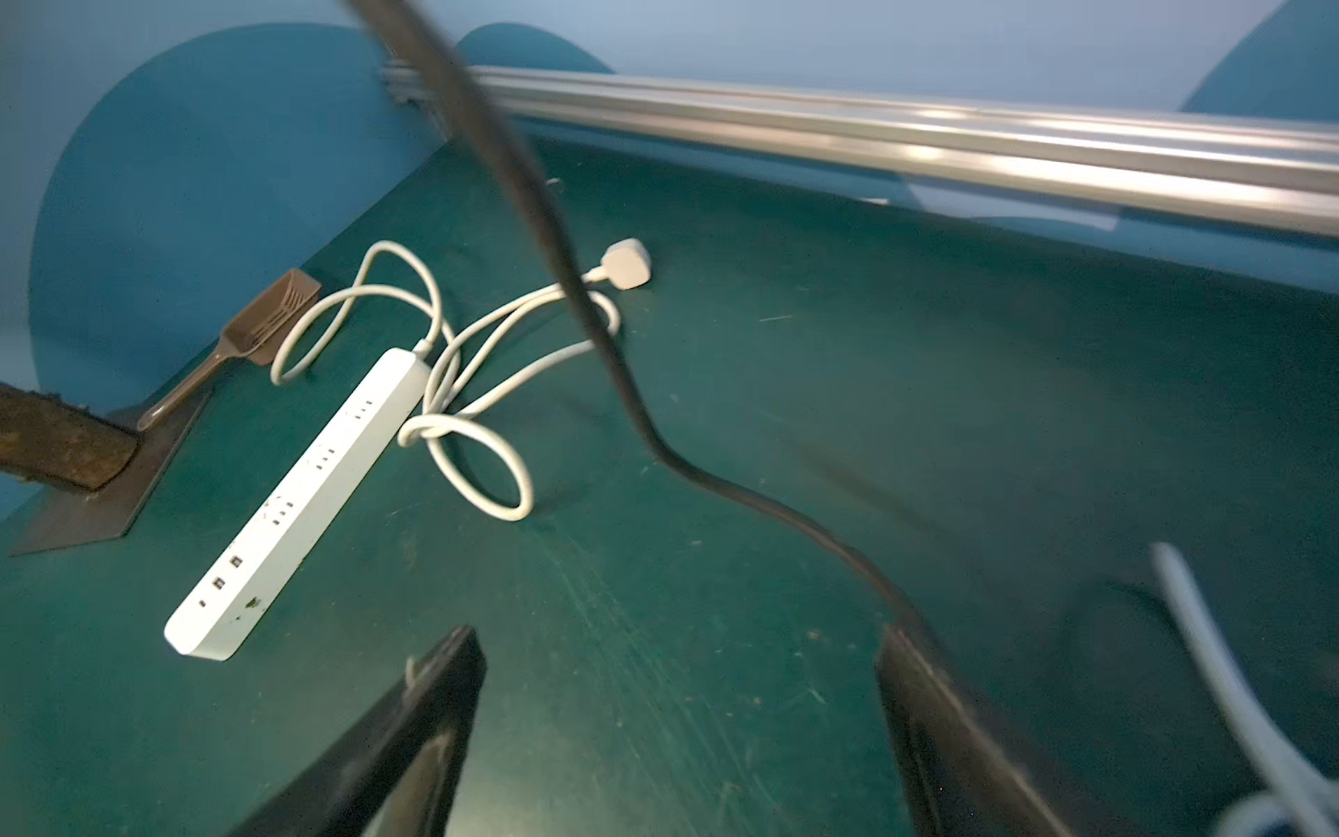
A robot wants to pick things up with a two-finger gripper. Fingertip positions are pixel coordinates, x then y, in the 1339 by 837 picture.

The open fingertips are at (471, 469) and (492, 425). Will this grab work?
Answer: Yes

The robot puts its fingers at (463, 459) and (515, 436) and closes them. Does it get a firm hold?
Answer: No

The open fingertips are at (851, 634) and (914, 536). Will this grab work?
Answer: No

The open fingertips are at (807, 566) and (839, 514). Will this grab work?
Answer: Yes

